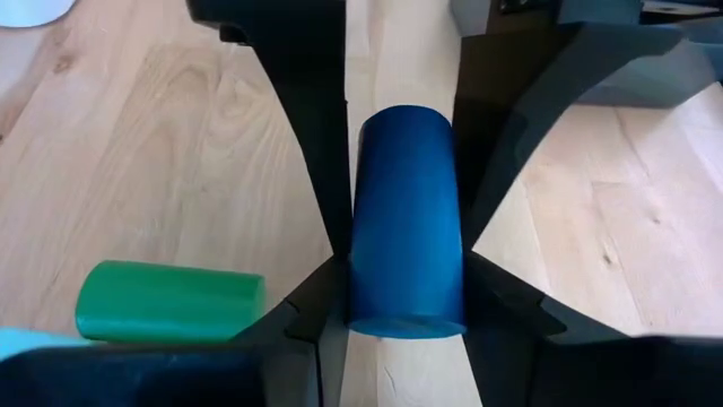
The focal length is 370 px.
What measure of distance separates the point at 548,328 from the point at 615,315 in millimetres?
161

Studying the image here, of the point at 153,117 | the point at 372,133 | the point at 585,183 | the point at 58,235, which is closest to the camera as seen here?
the point at 372,133

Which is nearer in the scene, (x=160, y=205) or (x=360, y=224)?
(x=360, y=224)

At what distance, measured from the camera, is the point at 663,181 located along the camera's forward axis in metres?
0.240

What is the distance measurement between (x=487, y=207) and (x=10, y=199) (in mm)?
205

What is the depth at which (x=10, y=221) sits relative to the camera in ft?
0.525

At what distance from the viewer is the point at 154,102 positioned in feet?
0.668

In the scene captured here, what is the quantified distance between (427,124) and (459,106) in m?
0.024

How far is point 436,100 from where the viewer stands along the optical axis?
24.2cm

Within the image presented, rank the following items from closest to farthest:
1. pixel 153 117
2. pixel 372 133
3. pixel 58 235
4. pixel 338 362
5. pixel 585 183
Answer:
pixel 338 362 → pixel 372 133 → pixel 58 235 → pixel 153 117 → pixel 585 183

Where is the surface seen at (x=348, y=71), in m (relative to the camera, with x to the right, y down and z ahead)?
(-0.011, -0.089, 0.241)

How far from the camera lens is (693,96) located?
292mm

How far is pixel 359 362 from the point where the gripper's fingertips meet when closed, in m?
0.068

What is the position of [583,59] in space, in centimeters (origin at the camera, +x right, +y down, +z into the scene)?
(4.9, -3.3, 8.2)

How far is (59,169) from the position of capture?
0.175 metres

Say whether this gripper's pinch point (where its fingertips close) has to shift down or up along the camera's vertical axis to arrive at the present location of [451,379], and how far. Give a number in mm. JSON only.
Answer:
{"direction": "down", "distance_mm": 57}

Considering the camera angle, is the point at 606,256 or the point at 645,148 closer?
the point at 606,256

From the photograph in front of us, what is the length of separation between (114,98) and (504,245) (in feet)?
0.749

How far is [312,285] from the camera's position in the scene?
0.082 meters

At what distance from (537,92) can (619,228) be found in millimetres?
170

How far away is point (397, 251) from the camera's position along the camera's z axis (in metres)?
0.087

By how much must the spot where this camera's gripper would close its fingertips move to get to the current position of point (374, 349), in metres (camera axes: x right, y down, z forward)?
(-0.006, 0.044, 0.050)

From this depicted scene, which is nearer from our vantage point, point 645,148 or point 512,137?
point 512,137

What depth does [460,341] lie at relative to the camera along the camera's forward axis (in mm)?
167

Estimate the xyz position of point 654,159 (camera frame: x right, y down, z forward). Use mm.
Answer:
(200, -32, 249)

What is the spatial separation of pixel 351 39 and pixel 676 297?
253mm

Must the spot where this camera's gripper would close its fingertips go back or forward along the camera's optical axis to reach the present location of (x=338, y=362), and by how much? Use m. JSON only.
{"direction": "back", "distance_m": 0.030}
